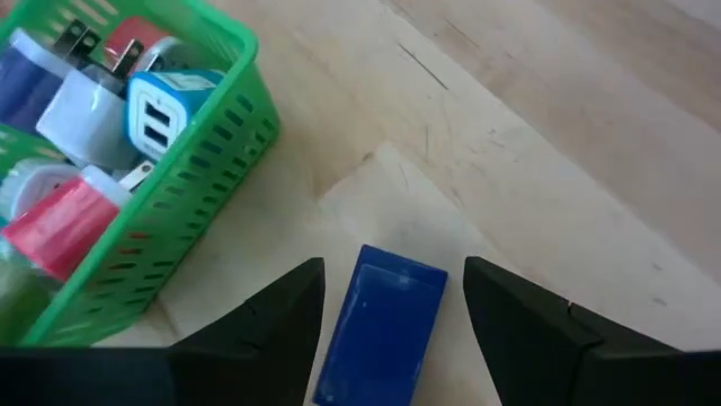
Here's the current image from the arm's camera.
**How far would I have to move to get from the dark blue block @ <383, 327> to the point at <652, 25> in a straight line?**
Around 0.164 metres, point to point.

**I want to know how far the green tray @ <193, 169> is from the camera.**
0.135 metres.

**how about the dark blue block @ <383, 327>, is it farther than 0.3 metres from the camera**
No.

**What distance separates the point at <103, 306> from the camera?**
0.140 metres or so.

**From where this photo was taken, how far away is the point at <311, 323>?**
About 0.089 metres from the camera.

